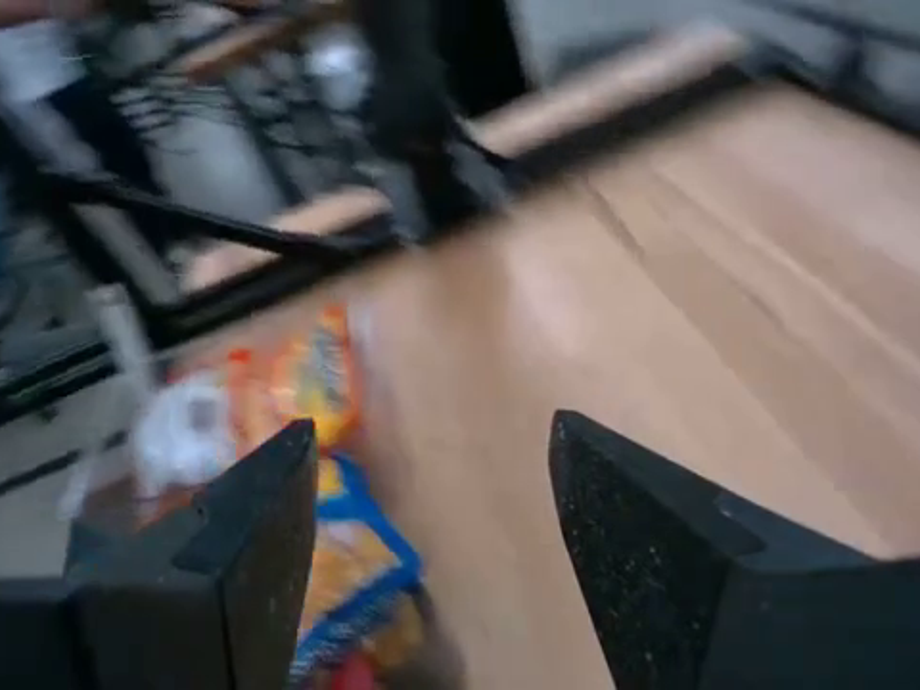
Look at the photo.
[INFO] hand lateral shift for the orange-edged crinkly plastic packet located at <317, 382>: left: 4.9 centimetres
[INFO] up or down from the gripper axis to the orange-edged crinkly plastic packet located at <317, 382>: down
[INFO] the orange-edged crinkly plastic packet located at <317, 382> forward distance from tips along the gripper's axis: 30.7 centimetres
